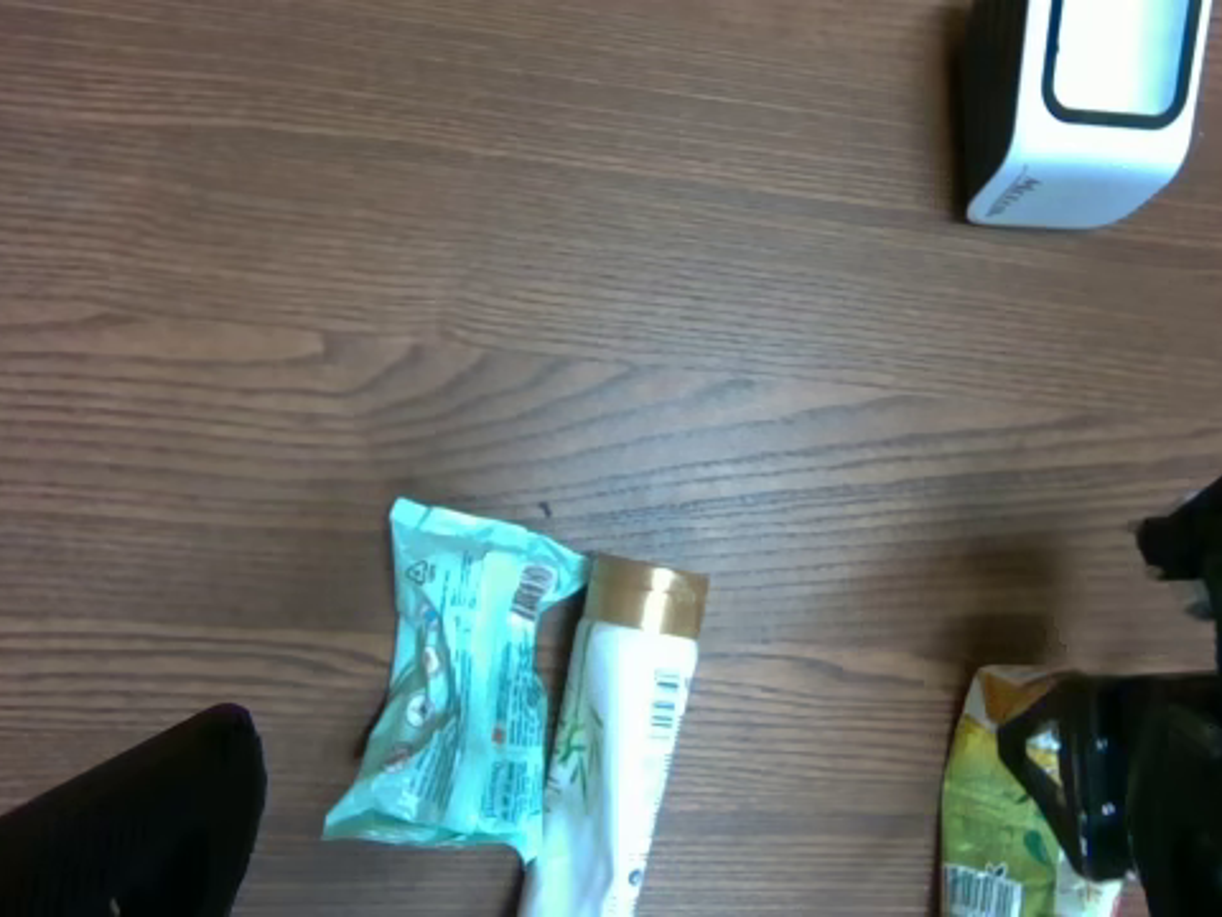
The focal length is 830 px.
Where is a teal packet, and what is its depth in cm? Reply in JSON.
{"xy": [444, 790], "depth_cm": 30.0}
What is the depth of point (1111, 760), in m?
0.27
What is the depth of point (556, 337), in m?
0.36
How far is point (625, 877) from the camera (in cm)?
29.4
